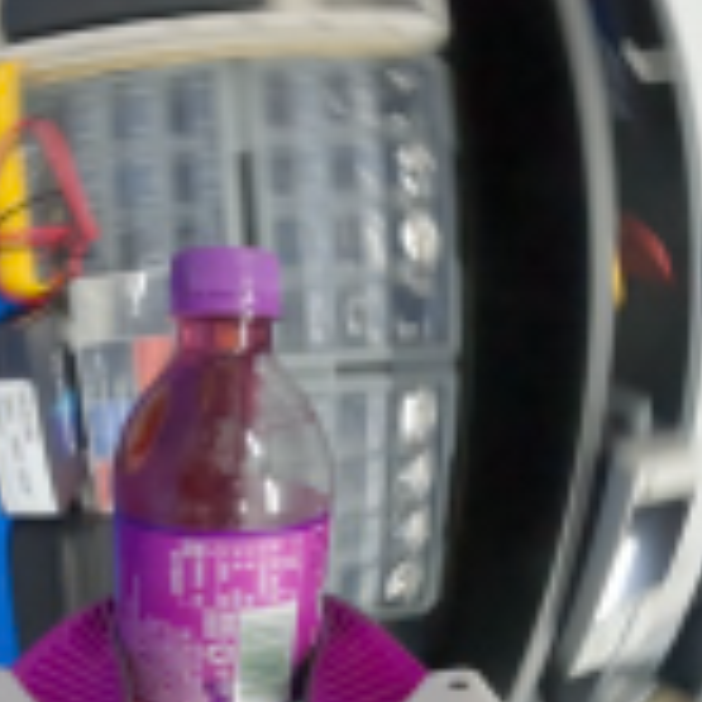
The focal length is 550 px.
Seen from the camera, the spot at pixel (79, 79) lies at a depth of 38 cm.
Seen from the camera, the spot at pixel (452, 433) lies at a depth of 52 cm.
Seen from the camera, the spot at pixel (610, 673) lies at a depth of 60 cm.
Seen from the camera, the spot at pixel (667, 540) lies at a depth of 39 cm.
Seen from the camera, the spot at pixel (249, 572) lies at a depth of 10 cm.
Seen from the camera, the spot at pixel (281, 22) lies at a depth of 33 cm.
